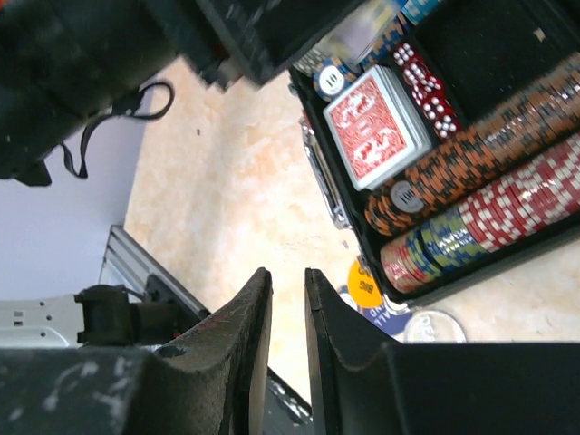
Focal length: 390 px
Of the two, the spot at (33, 60) and the spot at (509, 231), the one nearest the camera is the spot at (33, 60).
From the spot at (33, 60) to the spot at (7, 265) it is 26.9 in.
In camera coordinates, the spot at (574, 238) has a depth of 8.9 in.
The distance between the lens and the spot at (97, 185) is 29.9 in.
In camera coordinates, the spot at (352, 84) has a depth of 13.9 in.
The Euclidean distance from the spot at (574, 238) to the spot at (97, 185) measures 30.0 in.
